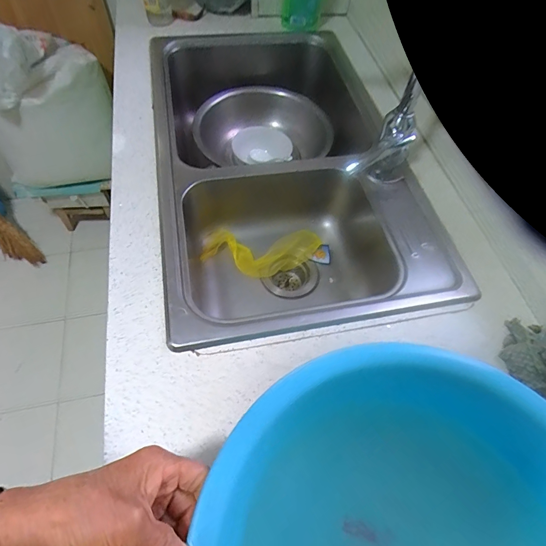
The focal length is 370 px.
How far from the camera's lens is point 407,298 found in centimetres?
51.3

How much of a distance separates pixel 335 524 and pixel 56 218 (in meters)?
1.47

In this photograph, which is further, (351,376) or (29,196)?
(29,196)

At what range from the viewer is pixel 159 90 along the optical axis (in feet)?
2.14

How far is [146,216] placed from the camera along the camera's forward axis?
55.4cm

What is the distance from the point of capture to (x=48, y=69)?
2.741ft

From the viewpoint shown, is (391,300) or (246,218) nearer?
(391,300)

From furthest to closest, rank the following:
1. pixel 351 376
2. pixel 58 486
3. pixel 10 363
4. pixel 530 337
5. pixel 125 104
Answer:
1. pixel 10 363
2. pixel 125 104
3. pixel 530 337
4. pixel 351 376
5. pixel 58 486

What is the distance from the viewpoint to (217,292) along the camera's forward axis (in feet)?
2.16

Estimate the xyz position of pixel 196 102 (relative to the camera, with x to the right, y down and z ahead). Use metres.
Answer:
(-0.179, -0.403, 0.863)

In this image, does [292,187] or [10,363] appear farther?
[10,363]

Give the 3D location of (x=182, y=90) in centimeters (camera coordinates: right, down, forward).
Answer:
(-20.1, -40.5, 81.3)

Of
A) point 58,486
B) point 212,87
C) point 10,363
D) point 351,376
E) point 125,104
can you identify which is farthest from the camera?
point 10,363

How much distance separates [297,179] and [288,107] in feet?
0.88

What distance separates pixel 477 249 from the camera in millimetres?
551

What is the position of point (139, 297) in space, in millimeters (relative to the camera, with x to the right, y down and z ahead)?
(-178, 33, 488)

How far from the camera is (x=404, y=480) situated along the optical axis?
1.213 ft

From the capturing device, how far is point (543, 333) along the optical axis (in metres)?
0.46

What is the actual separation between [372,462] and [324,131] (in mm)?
678

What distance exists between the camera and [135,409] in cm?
41.7

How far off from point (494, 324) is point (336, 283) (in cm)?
26.0

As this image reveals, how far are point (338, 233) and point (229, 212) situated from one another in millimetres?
213

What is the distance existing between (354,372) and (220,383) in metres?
0.17
